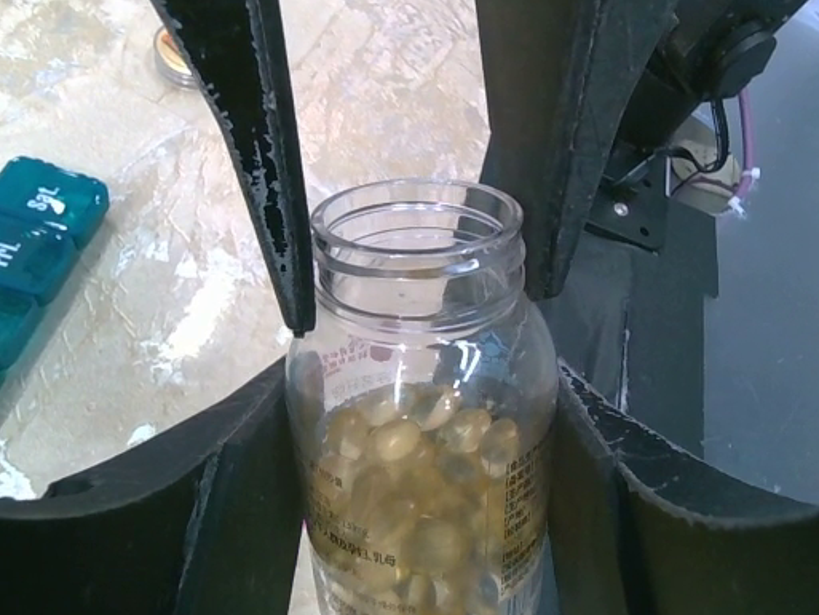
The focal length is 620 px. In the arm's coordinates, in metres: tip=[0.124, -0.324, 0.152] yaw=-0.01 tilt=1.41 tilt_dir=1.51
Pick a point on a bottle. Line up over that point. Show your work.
Bottle: at (423, 374)
Where the gripper would land: (429, 369)
Offset right in the picture ≈ -0.012 m
Offset up in the picture ≈ -0.019 m
Picture right, in the arm's axes = (cos(yaw), sin(yaw)) = (cos(-0.01), sin(-0.01)) = (1.000, -0.010)
Picture up, in the arm's axes = (-sin(yaw), cos(yaw)) = (0.010, 1.000)
Move = offset right × picture right + offset up × picture up = -0.012 × (1.000, -0.010) + (-0.019) × (0.010, 1.000) = (-0.012, -0.019) m
New position = tip + move = (0.124, -0.324) + (-0.012, -0.019) = (0.112, -0.343) m
Length of the move = √((-0.012)² + (-0.019)²) = 0.022 m
Already lined up (within 0.02 m)? 0.022 ≥ 0.02, so no
